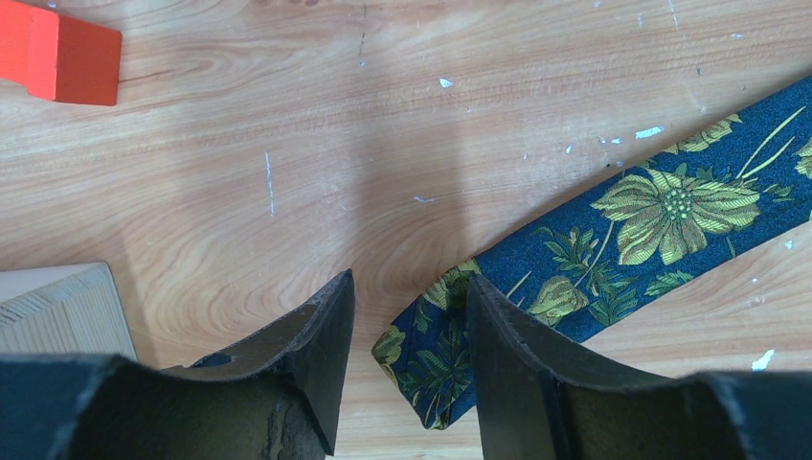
In image coordinates, is the fabric at 717,195 located right or left of the red block at 60,52?
right
With the fabric at 717,195 as the reference, is the red block at 60,52 down or up on screen?
up
